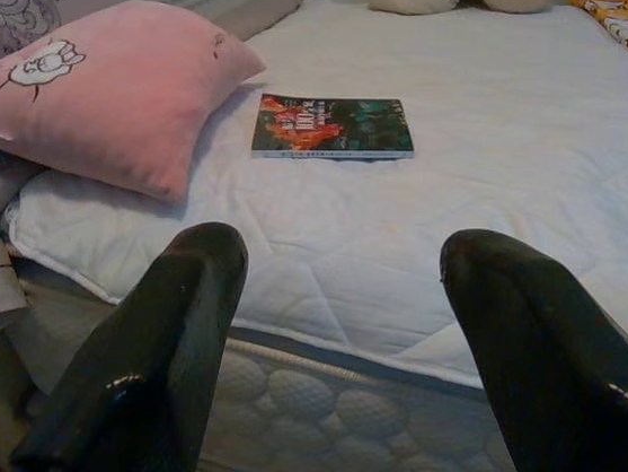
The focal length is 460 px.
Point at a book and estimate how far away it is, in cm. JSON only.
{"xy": [337, 128], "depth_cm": 59.3}
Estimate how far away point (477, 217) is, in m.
0.462
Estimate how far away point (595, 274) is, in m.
0.401
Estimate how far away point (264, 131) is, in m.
0.581
